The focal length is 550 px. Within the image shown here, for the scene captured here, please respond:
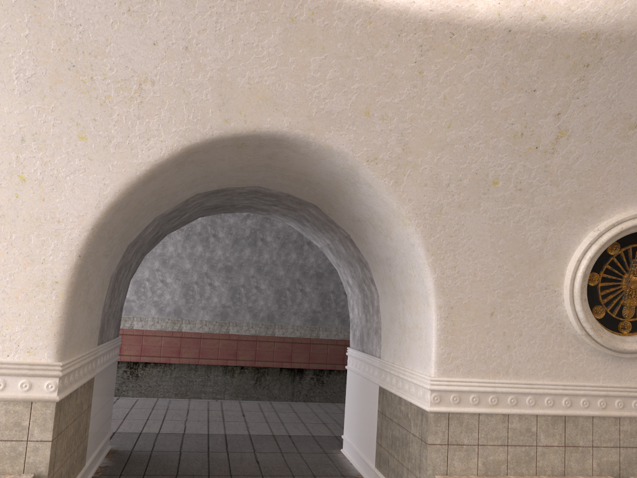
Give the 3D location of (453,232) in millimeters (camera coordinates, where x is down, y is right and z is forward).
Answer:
(-49, 1022, 4165)

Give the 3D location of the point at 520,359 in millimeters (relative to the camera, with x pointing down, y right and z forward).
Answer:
(962, 1614, 4410)

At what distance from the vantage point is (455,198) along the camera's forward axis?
407 cm

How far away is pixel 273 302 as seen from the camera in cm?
1217

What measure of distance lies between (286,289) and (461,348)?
8.08 metres

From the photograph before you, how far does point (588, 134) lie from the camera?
3947mm

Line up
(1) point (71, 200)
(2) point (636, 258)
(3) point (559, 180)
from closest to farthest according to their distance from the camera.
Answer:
(1) point (71, 200), (3) point (559, 180), (2) point (636, 258)

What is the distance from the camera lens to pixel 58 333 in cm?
377

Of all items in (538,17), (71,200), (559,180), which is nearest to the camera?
(538,17)

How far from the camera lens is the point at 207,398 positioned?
11.9 metres

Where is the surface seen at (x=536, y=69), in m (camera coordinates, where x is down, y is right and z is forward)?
(-1.10, 1.42, 3.59)

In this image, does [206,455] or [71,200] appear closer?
[71,200]

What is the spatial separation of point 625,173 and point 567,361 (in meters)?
1.56

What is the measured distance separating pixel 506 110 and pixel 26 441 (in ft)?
12.9

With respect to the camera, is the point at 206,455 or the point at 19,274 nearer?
the point at 19,274

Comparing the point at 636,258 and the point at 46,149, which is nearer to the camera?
the point at 46,149

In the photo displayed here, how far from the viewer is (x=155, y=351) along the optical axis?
38.2ft

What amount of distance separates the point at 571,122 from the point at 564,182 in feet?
1.57

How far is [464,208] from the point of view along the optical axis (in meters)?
4.11

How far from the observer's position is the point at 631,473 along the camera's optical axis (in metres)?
4.50

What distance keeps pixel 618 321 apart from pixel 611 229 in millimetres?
1041

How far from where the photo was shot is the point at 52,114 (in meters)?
3.44

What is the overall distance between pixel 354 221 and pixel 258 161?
114 centimetres
